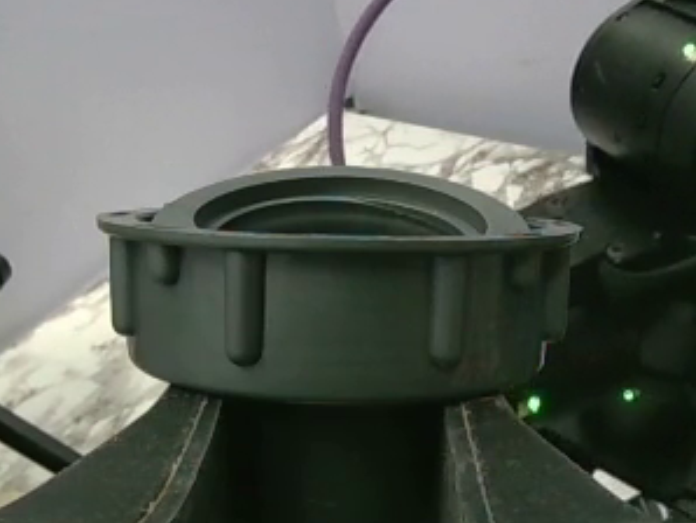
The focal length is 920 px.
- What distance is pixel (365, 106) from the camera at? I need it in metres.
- About 1.210m.
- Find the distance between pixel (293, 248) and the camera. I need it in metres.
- It's about 0.108m away.
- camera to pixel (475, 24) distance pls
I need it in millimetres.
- The camera is 1024mm from pixel (475, 24).
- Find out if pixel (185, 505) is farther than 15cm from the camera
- No
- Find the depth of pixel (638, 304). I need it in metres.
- The depth is 0.299m.
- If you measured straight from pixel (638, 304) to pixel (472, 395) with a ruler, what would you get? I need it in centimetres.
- About 20.1cm, straight-line.
